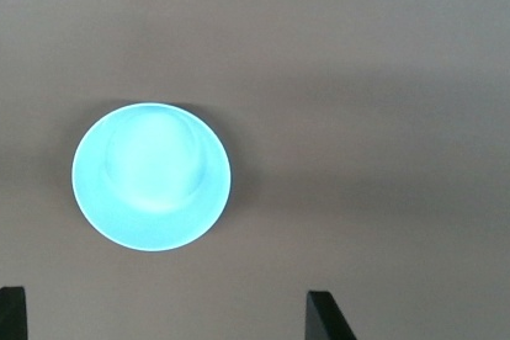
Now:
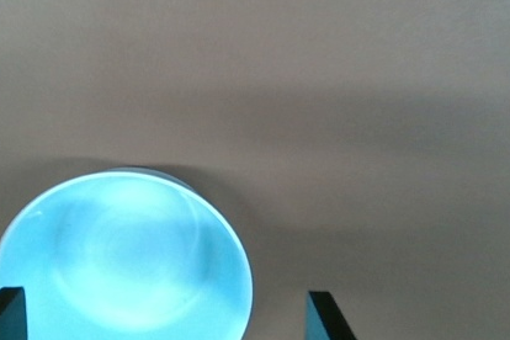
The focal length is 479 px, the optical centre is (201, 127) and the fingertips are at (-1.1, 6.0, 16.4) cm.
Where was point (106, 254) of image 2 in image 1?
[137, 162]
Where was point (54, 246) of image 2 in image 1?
[104, 157]
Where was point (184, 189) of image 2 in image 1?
[191, 118]
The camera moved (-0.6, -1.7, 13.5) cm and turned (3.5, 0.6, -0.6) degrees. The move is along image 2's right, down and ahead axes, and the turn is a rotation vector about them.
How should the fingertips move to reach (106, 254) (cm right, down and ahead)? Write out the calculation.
Match in image 1: (137, 162)
Lens distortion: small
With the camera's turn undone = (137, 162) rotated by (-3.5, -0.6, 0.6) degrees = (131, 191)
Shift in y = 191 - 254 = -63 px
Pixels from centre = 191 - 127 = 64 px
Depth = (focal length * move down - pixels from centre * move ahead) / shift = (479 * (-1.7) - 64 * 13.5) / (-63) = (-814.3 - 864) / (-63) = -1678.3 / (-63) = 26.6 cm
Right of the camera = (x - centre x) * depth / focal length = (106 - 201) * 26.6 / 479 = -5.3 cm
Down from the camera = (y - centre y) * depth / focal length = (254 - 127) * 26.6 / 479 = 7.1 cm
From the fingertips = (right, down, depth) - fingertips = (-5.3, 7.1, 26.6) - (-1.1, 6.0, 16.4) = (-4.2, 1.1, 10.2) cm
Between the fingers? no
